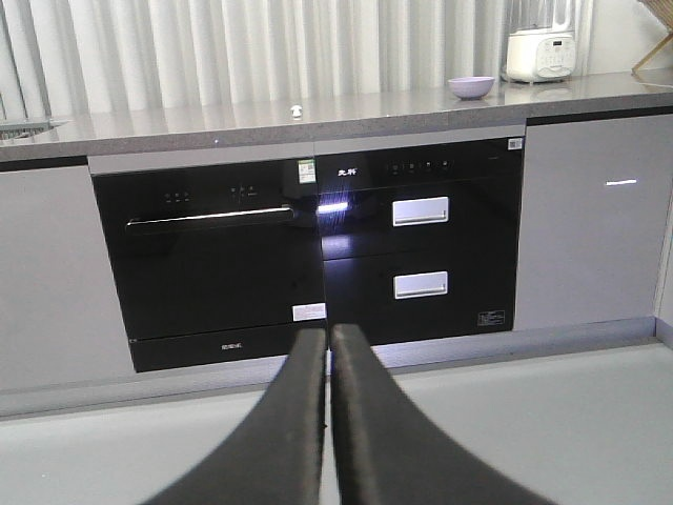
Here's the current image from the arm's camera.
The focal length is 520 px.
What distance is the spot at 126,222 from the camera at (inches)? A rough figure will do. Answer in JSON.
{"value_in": 55}
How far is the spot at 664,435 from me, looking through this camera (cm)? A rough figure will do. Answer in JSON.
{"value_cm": 135}
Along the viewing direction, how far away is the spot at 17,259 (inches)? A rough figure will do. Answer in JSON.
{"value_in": 55}
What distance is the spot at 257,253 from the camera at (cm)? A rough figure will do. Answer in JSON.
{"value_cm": 148}
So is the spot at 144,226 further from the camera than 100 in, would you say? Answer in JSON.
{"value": false}
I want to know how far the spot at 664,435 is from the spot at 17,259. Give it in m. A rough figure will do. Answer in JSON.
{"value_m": 1.76}
